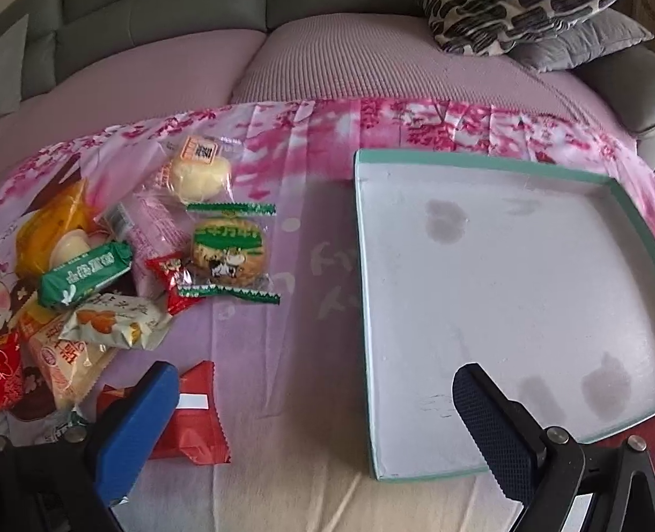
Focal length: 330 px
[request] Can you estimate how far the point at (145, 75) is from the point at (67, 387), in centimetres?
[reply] 63.4 centimetres
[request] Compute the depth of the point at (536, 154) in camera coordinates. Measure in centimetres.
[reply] 30.7 centimetres
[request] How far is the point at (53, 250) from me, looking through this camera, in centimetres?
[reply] 20.1 centimetres
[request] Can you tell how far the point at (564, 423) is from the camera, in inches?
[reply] 5.9 inches
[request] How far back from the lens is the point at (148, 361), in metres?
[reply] 0.186 metres
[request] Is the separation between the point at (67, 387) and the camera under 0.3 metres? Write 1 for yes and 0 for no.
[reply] 1
